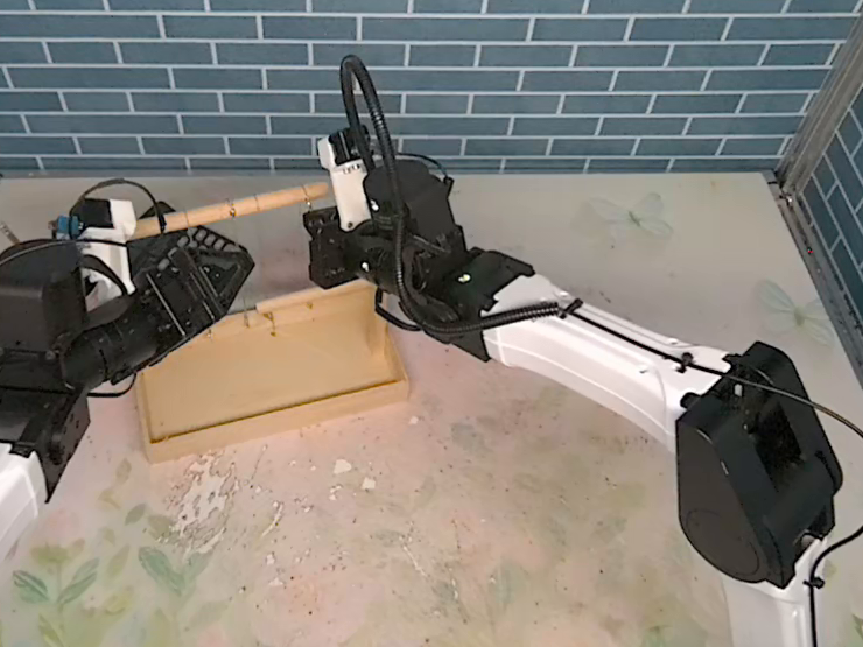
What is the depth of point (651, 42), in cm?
109.7
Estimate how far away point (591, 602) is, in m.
0.862
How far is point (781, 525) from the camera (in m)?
0.532
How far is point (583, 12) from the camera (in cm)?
106.1
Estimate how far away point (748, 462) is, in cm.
52.0
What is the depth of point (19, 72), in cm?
113.4
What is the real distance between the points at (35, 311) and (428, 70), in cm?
68.5
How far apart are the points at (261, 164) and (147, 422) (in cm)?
45.4
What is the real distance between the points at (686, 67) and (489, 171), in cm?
29.9
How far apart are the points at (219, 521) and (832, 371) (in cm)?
75.1
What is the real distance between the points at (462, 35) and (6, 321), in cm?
69.8
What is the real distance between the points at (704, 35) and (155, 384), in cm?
81.0
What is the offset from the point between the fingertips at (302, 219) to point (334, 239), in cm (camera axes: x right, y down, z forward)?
3.5, 2.2, -9.5
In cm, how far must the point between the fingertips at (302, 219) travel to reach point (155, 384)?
28.6
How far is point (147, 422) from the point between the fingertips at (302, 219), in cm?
29.3
